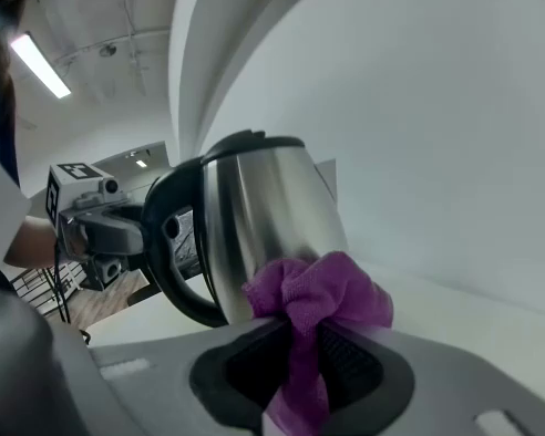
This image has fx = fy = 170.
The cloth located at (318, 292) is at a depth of 0.095 m.
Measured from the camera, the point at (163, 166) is 4.054 m away.
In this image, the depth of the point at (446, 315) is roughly 0.103 m.
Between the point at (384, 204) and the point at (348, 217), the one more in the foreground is the point at (384, 204).
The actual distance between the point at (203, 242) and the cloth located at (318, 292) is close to 0.093 m.
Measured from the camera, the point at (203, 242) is 0.128 m away.
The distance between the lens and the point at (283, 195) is 0.124 m.
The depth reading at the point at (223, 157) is 0.115 m.
